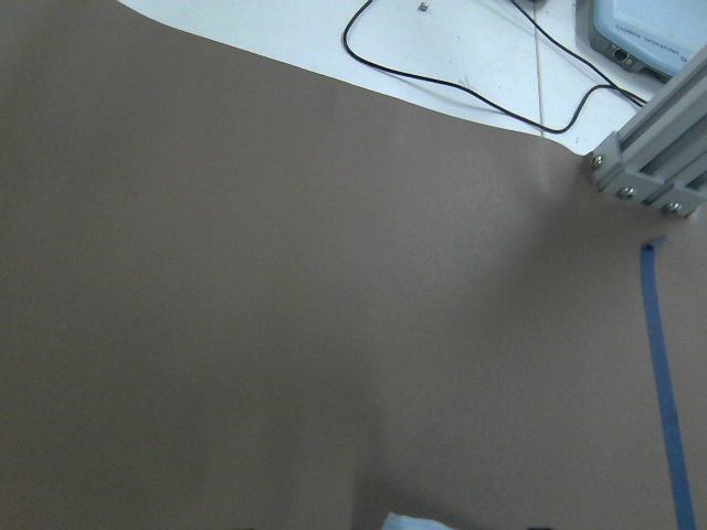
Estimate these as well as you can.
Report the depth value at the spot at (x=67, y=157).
~239 mm
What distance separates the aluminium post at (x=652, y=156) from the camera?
~288 mm
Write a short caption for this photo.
A mostly bare brown work surface
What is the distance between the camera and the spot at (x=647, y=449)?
~247 mm
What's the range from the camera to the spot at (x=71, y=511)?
~177 mm
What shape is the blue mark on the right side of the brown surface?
A long, thin strip
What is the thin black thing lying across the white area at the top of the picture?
A cable
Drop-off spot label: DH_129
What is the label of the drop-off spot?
DH_129
